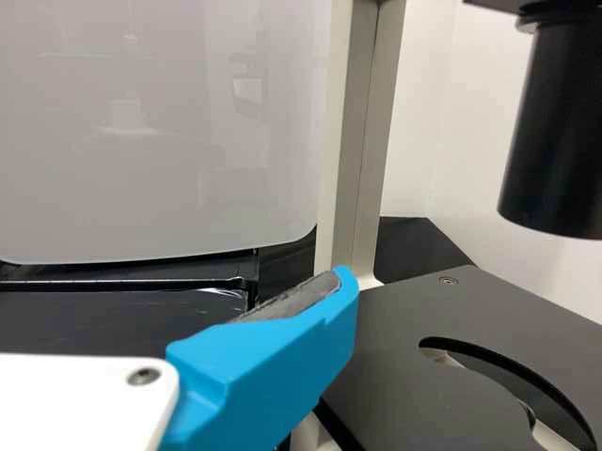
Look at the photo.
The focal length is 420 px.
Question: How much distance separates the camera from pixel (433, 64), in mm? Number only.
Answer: 759

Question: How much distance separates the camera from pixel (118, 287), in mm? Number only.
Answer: 377

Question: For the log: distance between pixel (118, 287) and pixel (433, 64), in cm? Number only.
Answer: 64.8

